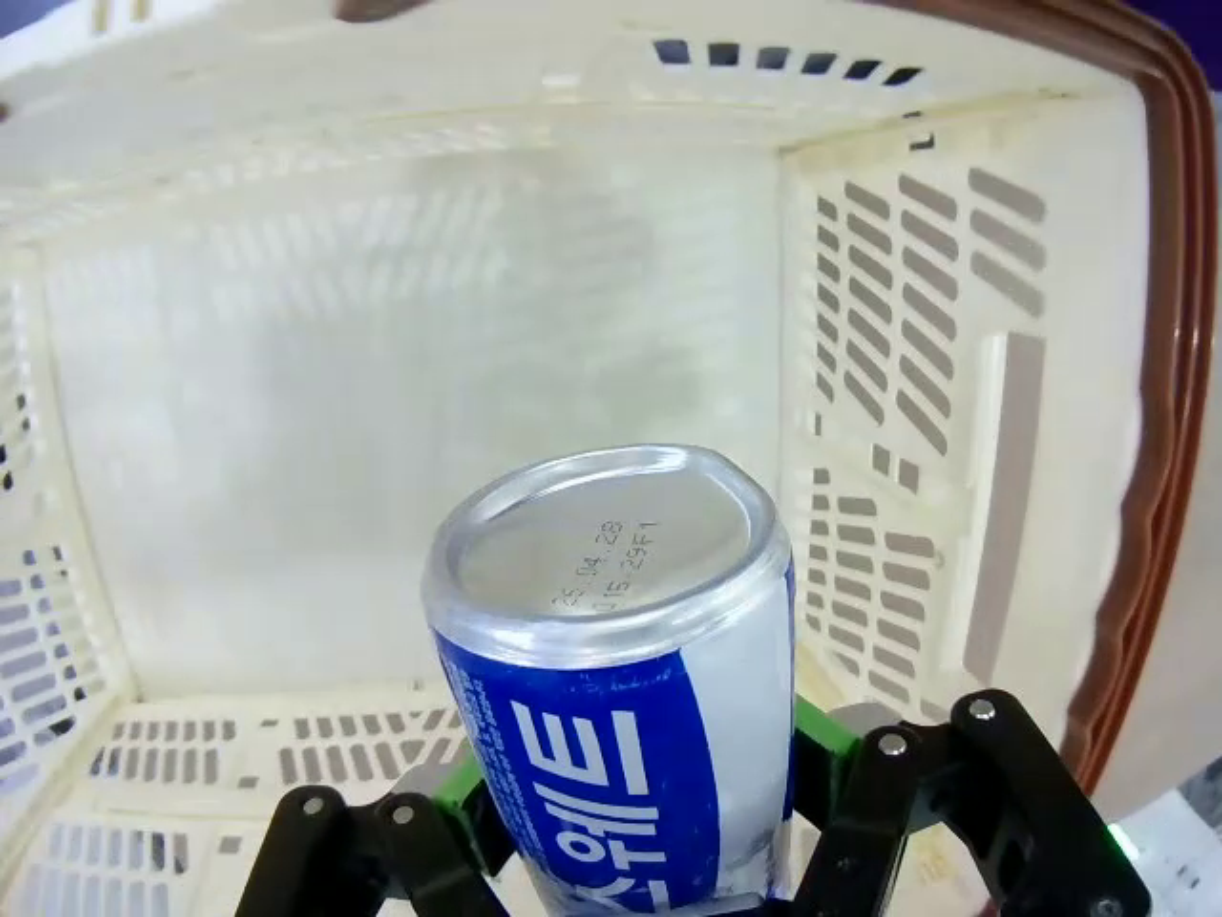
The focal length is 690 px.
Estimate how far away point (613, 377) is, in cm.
28.5
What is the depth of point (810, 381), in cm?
28.0
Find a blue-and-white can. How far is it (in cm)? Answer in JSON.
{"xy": [608, 591], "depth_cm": 8.6}
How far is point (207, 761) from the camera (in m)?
0.25
